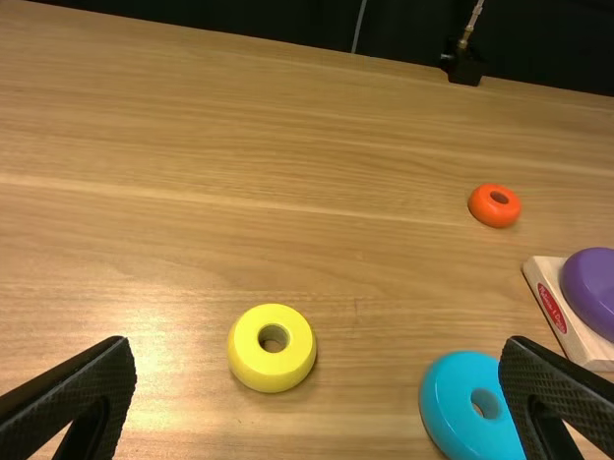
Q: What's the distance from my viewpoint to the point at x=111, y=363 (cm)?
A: 7.4cm
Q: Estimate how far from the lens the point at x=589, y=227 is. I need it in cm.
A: 35.7cm
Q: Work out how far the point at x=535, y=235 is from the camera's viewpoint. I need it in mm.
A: 335mm
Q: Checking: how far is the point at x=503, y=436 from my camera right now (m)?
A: 0.186m
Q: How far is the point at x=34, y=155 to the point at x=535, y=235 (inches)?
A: 16.6in
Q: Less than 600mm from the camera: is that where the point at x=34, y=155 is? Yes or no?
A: yes
